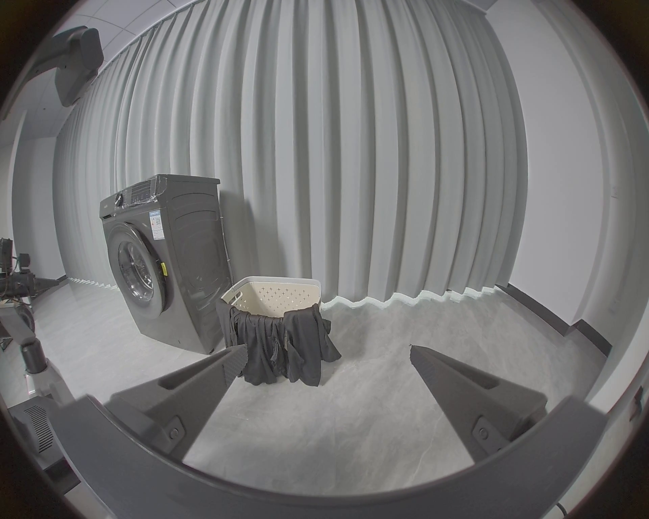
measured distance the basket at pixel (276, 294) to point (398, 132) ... 1103 millimeters
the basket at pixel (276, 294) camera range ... 819 millimeters
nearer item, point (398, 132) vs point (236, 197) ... point (398, 132)
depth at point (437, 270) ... 1143 millimeters
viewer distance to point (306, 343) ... 545 millimeters
